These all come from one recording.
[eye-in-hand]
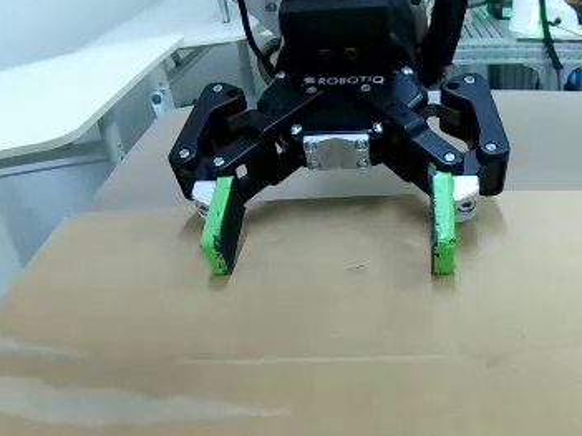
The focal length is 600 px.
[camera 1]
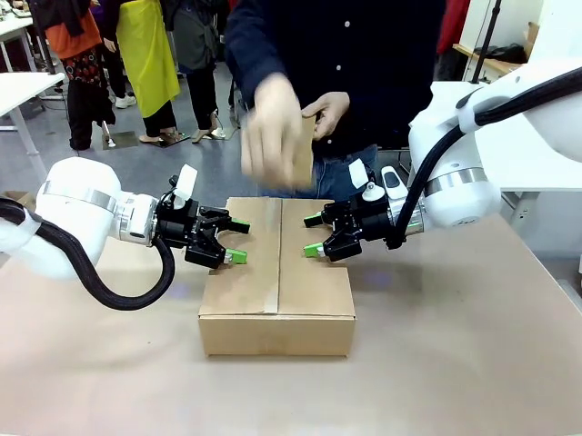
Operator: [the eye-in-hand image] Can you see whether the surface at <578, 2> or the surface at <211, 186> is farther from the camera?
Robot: the surface at <578, 2>
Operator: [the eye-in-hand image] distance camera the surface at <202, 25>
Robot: around 5.7 ft
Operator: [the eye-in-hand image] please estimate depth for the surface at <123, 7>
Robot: around 7.9 ft
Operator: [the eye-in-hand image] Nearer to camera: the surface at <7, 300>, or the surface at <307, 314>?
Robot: the surface at <307, 314>
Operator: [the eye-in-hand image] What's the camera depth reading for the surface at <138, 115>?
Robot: around 5.7 ft
